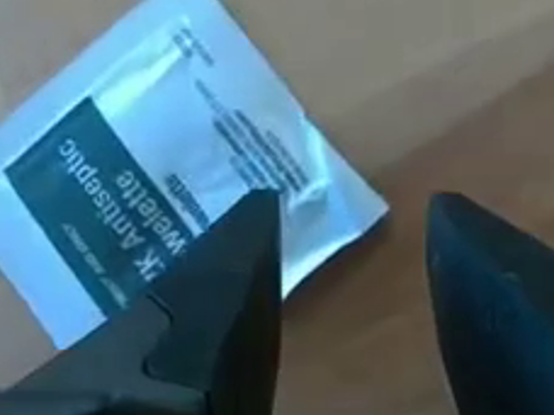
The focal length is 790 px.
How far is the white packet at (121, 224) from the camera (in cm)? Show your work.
Real span ≈ 5.6 cm
Endpoints: (28, 301), (285, 90)
Span in the image = sqrt((285 - 28)^2 + (301 - 90)^2) = 333 px
Distance = focal length * real span / span in the image = 790 * 5.6 / 333 = 13.3 cm
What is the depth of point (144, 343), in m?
0.063
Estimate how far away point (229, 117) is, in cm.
12.8
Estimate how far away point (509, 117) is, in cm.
12.2
